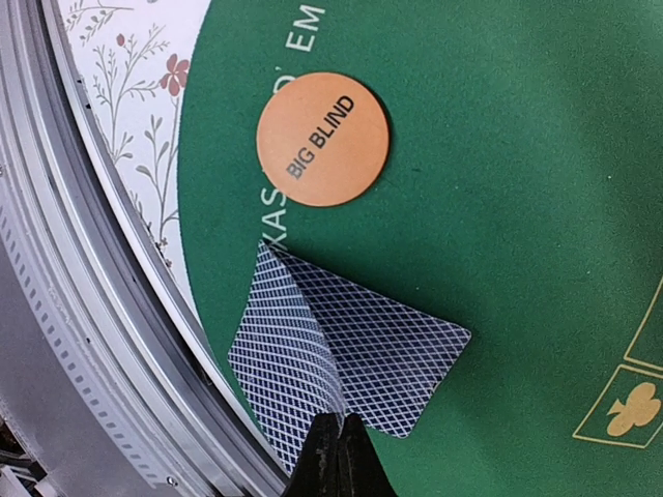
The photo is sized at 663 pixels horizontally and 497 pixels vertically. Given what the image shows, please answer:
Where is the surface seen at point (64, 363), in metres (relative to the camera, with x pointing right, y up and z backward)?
(-0.216, -0.094, -0.216)

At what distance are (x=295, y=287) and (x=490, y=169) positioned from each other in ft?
0.26

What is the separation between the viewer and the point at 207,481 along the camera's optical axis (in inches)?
7.99

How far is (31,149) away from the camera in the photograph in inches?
6.87

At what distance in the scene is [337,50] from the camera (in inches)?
4.47

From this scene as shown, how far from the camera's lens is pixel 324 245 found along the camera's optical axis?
13.2cm

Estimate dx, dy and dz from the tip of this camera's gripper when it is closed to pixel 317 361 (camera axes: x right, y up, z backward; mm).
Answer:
(-6, 17, -12)

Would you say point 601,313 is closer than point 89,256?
Yes

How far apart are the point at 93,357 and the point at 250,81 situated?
20.9cm

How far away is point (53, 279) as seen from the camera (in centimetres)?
19.3

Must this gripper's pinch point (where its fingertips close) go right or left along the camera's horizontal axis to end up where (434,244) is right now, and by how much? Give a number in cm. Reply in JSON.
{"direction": "right", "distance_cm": 3.4}

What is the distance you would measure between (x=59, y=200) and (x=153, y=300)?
93 mm

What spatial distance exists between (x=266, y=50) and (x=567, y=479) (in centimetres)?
24.8

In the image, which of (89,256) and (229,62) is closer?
(229,62)

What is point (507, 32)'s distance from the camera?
0.10 metres

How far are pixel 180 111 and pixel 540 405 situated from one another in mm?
203

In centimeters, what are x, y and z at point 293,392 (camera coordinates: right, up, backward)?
(-1.4, -5.0, -11.3)

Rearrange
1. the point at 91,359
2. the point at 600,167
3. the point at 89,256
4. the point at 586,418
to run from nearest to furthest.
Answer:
the point at 600,167 < the point at 586,418 < the point at 89,256 < the point at 91,359

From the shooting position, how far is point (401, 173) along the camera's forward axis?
0.389 ft

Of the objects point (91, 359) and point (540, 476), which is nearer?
point (540, 476)

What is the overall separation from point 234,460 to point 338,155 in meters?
0.19

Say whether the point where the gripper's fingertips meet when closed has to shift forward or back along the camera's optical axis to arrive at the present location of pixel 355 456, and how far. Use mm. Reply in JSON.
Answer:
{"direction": "back", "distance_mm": 24}

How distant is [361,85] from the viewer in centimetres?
11.2

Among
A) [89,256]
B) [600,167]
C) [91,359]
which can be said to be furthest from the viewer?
[91,359]

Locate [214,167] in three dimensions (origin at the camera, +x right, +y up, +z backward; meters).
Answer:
(-0.049, 0.033, -0.138)

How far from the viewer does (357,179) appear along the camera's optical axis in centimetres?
12.1

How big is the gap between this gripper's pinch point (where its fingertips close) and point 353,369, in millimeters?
29
